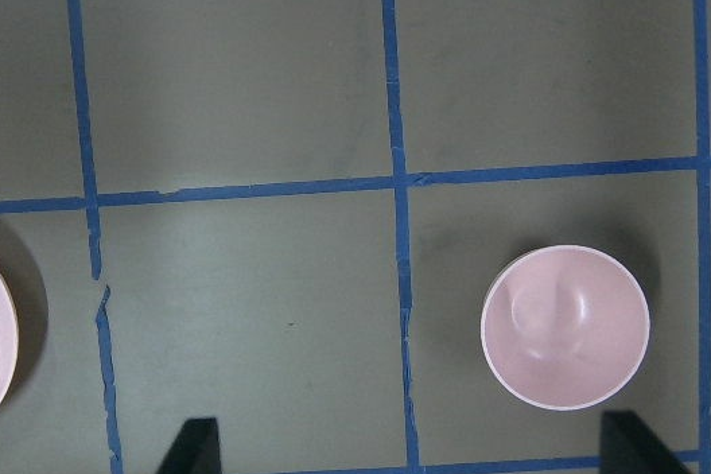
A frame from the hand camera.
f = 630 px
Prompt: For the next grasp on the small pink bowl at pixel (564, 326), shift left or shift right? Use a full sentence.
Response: Horizontally, the small pink bowl at pixel (564, 326) is offset from the gripper to the right.

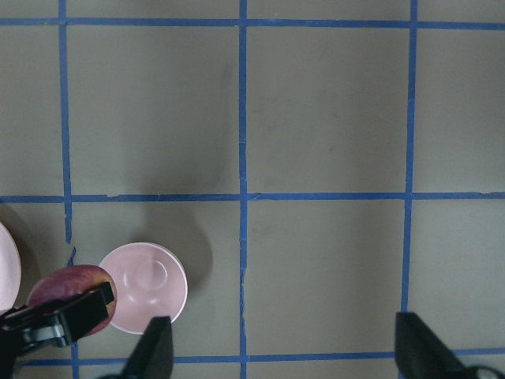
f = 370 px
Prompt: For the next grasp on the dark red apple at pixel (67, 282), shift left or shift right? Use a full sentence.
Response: Horizontally, the dark red apple at pixel (67, 282) is offset from the gripper to the left.

